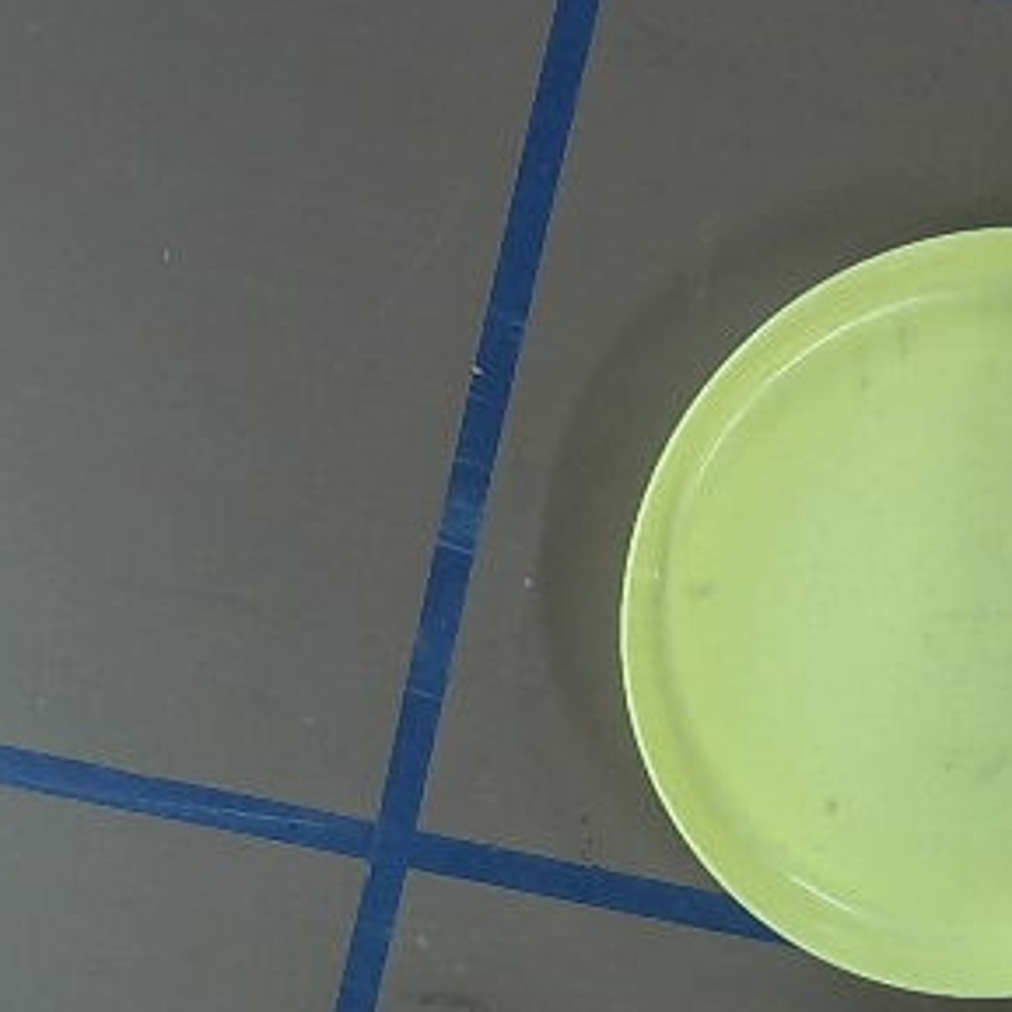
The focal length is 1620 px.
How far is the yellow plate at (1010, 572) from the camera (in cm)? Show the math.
True span ≈ 18.4 cm
Edges: (1001, 232), (1001, 992)
Span in pixels = 992 - 232 = 760 px
Distance = focal length × true span / span in pixels = 1620 × 18.4 / 760 = 39.2 cm
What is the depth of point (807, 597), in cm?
39.8
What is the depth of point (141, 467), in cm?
39.4
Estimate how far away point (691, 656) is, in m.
0.398
